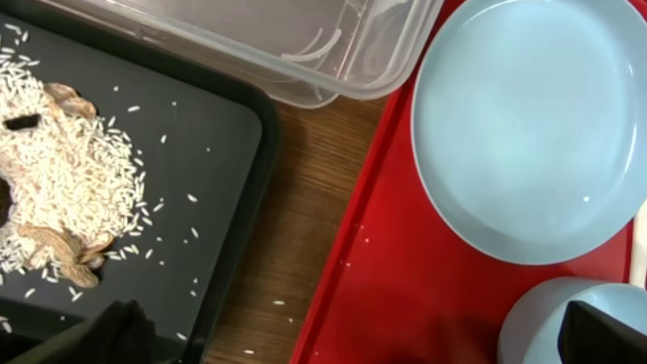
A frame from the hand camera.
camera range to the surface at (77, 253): 24.6 cm
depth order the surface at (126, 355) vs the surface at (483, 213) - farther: the surface at (483, 213)
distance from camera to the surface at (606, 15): 26.1 cm
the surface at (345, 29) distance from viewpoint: 25.3 cm
